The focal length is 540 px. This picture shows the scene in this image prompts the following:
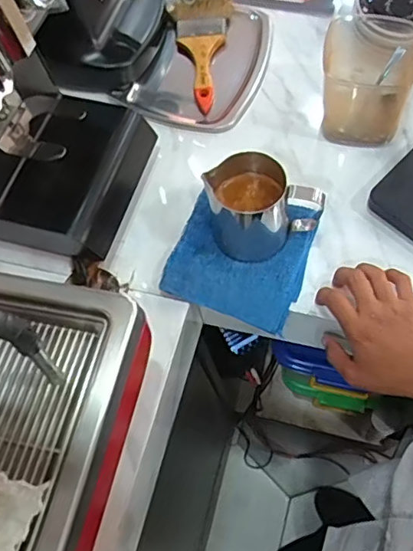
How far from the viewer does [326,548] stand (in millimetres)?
668

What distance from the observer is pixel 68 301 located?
462 millimetres

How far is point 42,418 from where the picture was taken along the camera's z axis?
0.437m

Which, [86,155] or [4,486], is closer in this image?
[4,486]

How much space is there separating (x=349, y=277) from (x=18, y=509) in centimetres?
36.4

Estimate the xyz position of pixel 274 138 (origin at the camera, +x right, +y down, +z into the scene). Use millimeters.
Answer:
(89, -178, 689)

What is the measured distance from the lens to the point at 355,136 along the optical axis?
64.6 cm

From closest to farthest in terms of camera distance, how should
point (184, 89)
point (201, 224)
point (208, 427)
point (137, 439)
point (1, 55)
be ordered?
point (1, 55) < point (137, 439) < point (201, 224) < point (184, 89) < point (208, 427)

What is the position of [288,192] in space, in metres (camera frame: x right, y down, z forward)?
(0.085, -0.086, 0.554)

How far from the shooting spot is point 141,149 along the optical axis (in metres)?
0.670

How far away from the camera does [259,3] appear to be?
0.768 metres

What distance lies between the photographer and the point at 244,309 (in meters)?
0.604

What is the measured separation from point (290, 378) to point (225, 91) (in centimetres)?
64.6

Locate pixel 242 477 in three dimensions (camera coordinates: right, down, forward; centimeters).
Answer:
(9.5, 50.8, 140.6)

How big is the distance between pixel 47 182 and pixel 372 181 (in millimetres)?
397

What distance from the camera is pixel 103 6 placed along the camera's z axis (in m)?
0.691

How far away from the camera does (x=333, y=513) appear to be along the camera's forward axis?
4.258 feet

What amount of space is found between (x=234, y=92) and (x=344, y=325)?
394 mm

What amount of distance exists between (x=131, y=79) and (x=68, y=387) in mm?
455

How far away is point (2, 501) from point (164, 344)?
244 mm

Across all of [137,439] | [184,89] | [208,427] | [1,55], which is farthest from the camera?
[208,427]

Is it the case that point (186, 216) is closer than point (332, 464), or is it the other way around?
point (186, 216)

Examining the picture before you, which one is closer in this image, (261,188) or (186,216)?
(261,188)
